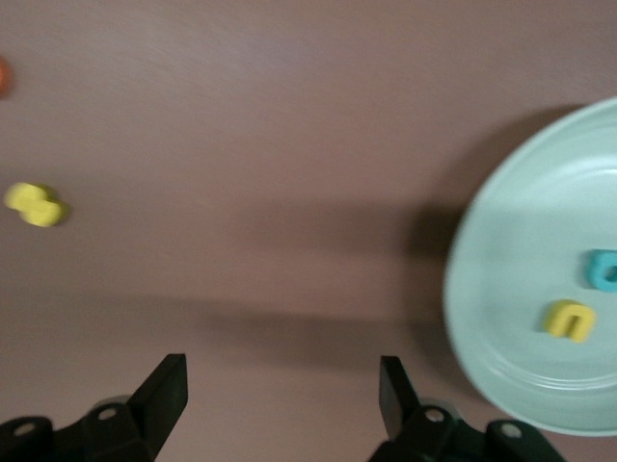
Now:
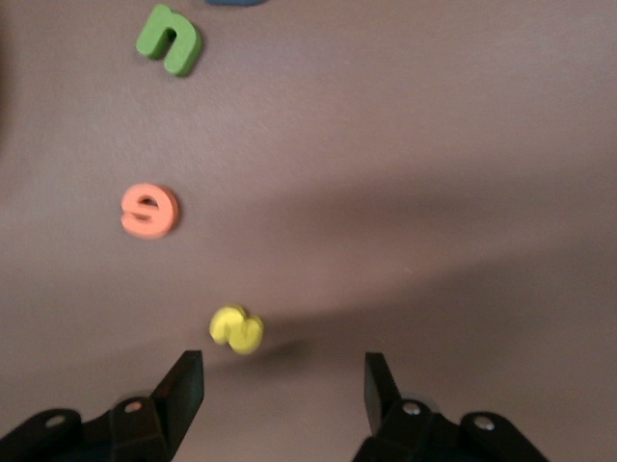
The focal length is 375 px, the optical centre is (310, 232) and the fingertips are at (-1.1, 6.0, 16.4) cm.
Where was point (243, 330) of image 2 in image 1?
[41, 206]
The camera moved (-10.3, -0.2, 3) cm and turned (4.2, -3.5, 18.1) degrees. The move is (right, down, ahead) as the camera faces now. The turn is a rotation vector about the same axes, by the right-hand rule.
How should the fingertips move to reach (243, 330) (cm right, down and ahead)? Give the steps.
In image 1: (41, 206)
Lens distortion: small
With the camera's turn undone = (41, 206) rotated by (-4.2, 3.5, -18.1) degrees = (82, 312)
Parallax in x = 82 − 243 = -161 px
Pixels from centre = 82 − 310 = -228 px
Depth = (focal length × move right − pixels from centre × move ahead) / parallax = (375 × (-10.3) − (-228) × 3) / (-161) = (-3862.5 − (-684)) / (-161) = -3178.5 / (-161) = 19.7 cm
Right of the camera = (x − centre x) × depth / focal length = (243 − 310) × 19.7 / 375 = -3.5 cm
Down from the camera = (y − centre y) × depth / focal length = (330 − 232) × 19.7 / 375 = 5.1 cm
From the fingertips = (right, down, depth) − fingertips = (-3.5, 5.1, 19.7) − (-1.1, 6.0, 16.4) = (-2.4, -0.9, 3.3) cm
If I closed now, would that point be between the fingertips? no
